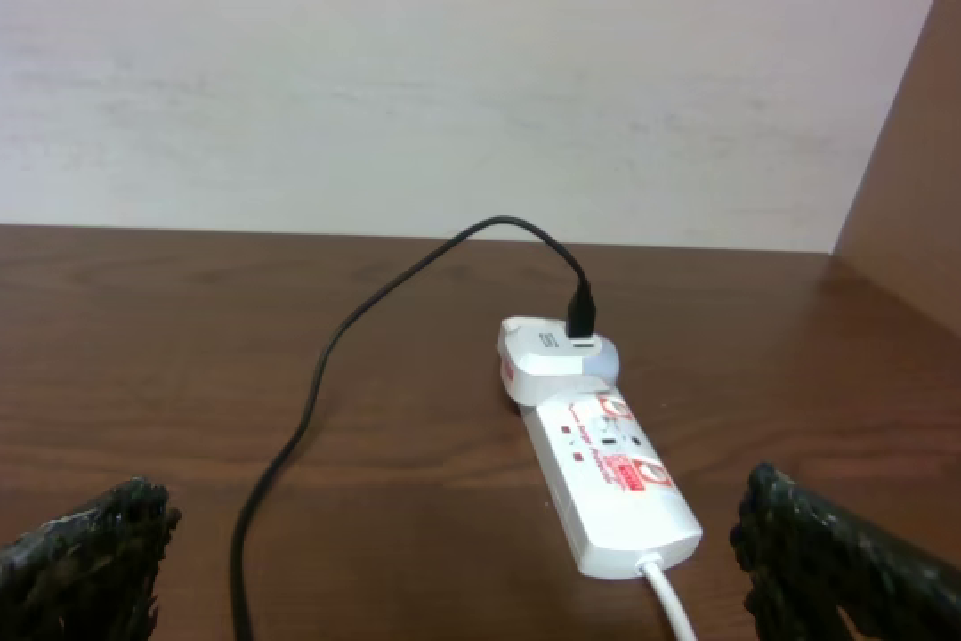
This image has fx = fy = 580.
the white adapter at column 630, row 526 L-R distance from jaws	right: 92 mm
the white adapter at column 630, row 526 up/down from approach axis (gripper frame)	down: 134 mm
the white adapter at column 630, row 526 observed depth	276 mm
